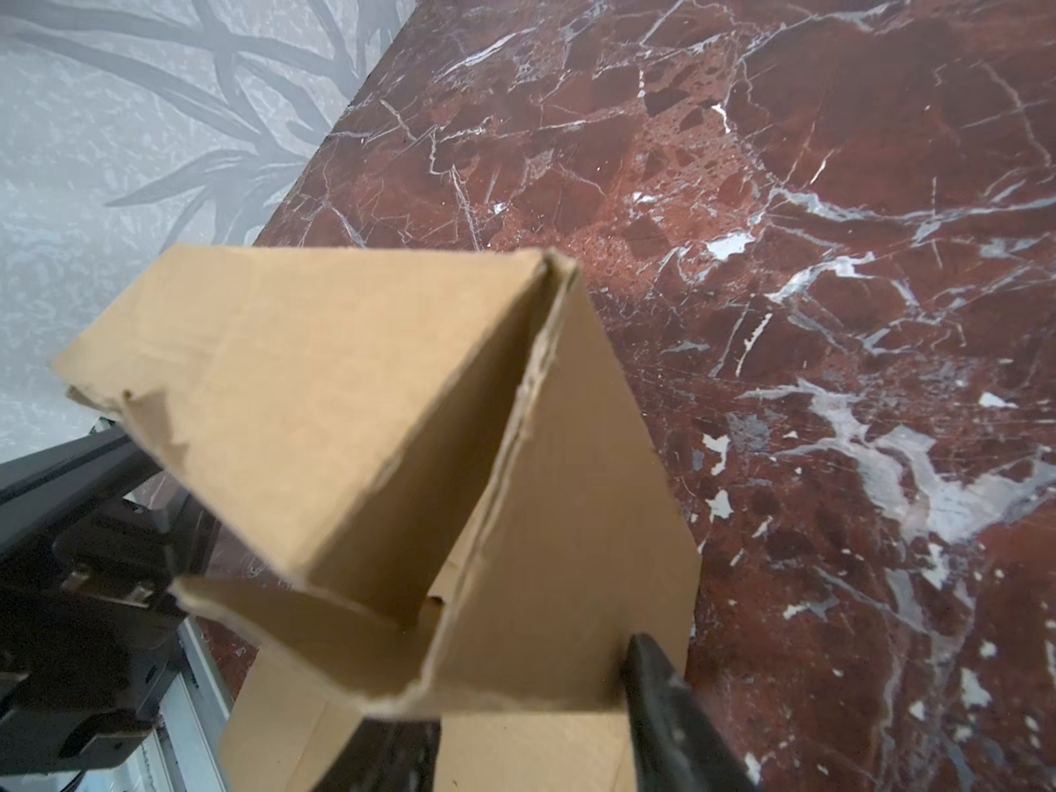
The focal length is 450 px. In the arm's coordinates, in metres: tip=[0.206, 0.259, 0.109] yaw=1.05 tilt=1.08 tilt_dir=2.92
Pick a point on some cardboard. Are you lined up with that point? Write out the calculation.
Cardboard: pixel (387, 405)
Where the gripper would land if lowered straight down: (650, 664)
Offset right in the picture ≈ 0.011 m, ignoring height (the point only appears left of the landing spot because of the viewpoint)
Offset up in the picture ≈ 0.026 m
Picture right, in the arm's axes = (cos(yaw), sin(yaw)) = (cos(1.05), sin(1.05)) = (0.498, 0.867)
Picture up, in the arm's axes = (-sin(yaw), cos(yaw)) = (-0.867, 0.498)
Move = offset right * picture right + offset up * picture up = 0.011 * (0.498, 0.867) + 0.026 * (-0.867, 0.498) = (-0.017, 0.022) m
Target = tip + move = (0.206, 0.259) + (-0.017, 0.022) = (0.189, 0.281) m
Distance to move = sqrt((-0.017)^2 + 0.022^2) = 0.028 m
Lined up (within 0.02 m)? 0.028 >= 0.02, so no
